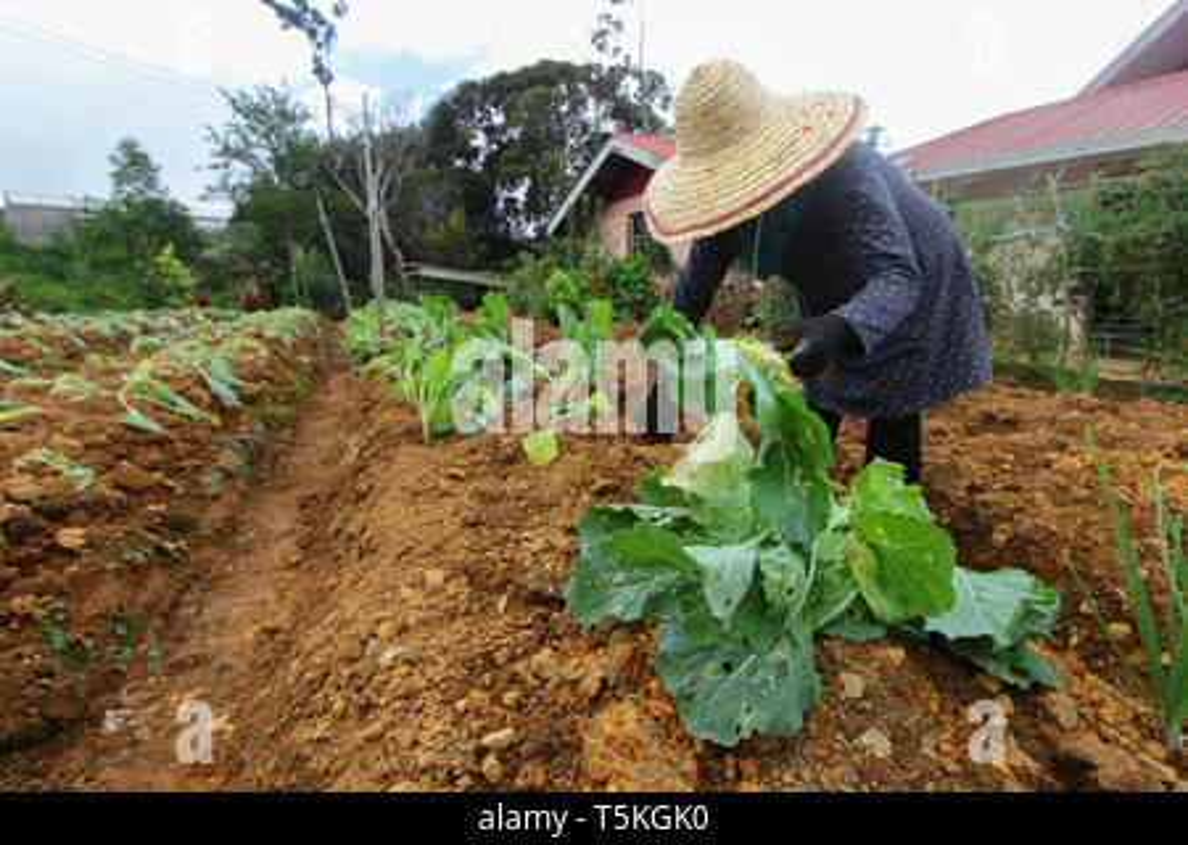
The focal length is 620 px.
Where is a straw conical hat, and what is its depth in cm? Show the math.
Location: (743, 151)
Opposite edges: (645, 207), (856, 96)
Apparent size = √((856 - 645)² + (207 - 96)²) = 238 px
Real size ≈ 42.6 cm
Distance from the camera = focal length × real size / apparent size = 620 × 42.6 / 238 = 111.0 cm
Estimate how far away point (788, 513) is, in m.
0.726
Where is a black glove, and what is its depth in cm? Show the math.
Location: (817, 344)
Opposite edges: (777, 349), (856, 334)
Apparent size = √((856 - 777)² + (349 - 334)²) = 80 px
Real size ≈ 12.8 cm
Distance from the camera = focal length × real size / apparent size = 620 × 12.8 / 80 = 99.2 cm
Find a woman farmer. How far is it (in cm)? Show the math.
Location: (825, 252)
Opposite edges: (687, 83), (941, 400)
Apparent size = √((941 - 687)² + (400 - 83)²) = 406 px
Real size ≈ 75.5 cm
Distance from the camera = focal length × real size / apparent size = 620 × 75.5 / 406 = 115.3 cm
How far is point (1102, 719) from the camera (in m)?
0.765
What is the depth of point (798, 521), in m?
0.731
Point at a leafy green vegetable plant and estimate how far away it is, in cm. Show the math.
Location: (782, 563)
Opposite edges: (592, 505), (1046, 632)
Apparent size = √((1046 - 592)² + (632 - 505)²) = 471 px
Real size ≈ 55.2 cm
Distance from the camera = focal length × real size / apparent size = 620 × 55.2 / 471 = 72.7 cm
